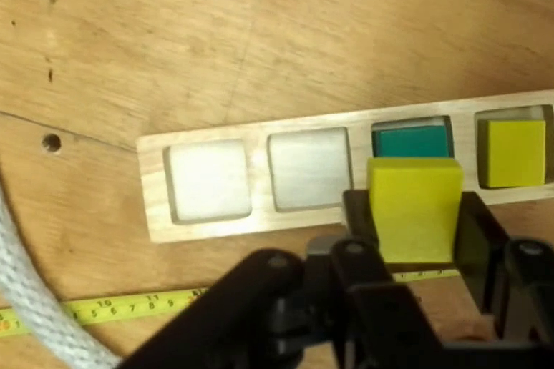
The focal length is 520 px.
[request] With 12 o'clock as straight ahead, which is closer to the direction of the green block at pixel (421, 141) for a viewer at the camera looking where it looks: 3 o'clock or 9 o'clock?
[reply] 3 o'clock
[request] If you cropped inward from the left edge of this photo, which would be cut off first, the green block at pixel (421, 141) or the yellow square block at pixel (514, 135)?
[reply] the green block
